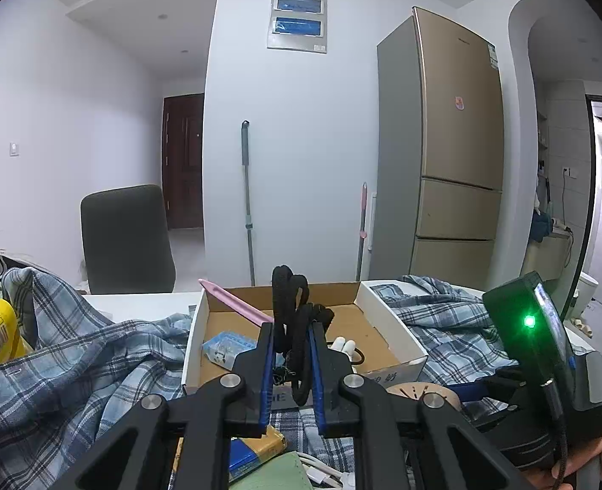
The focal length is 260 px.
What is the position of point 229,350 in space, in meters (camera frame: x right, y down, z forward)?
(-0.074, 0.109, 0.249)

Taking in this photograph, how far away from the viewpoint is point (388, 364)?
27.5 cm

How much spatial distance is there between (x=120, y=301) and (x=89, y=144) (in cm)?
229.5

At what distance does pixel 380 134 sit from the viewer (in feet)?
4.31

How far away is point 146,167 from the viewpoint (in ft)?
9.95

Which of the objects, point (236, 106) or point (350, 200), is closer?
point (236, 106)

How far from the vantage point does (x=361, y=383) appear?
0.07 meters

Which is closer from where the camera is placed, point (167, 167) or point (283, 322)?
point (283, 322)

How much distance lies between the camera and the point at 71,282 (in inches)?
58.71

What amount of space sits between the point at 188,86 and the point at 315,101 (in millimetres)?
3180

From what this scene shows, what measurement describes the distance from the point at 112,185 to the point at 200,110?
6.237ft

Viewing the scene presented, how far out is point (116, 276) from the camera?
2.814ft

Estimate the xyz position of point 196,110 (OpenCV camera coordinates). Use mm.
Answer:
(-1556, -2068, 3388)

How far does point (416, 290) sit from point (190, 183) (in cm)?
388.0

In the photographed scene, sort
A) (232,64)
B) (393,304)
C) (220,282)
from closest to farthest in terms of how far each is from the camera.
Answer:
1. (393,304)
2. (232,64)
3. (220,282)

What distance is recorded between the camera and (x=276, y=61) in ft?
3.83

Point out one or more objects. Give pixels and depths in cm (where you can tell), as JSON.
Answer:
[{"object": "dark chair", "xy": [126, 239], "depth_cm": 83.9}, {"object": "black braided cord", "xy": [292, 311]}, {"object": "open cardboard box", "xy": [394, 332], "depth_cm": 30.0}]

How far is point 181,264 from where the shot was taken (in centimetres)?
262.6
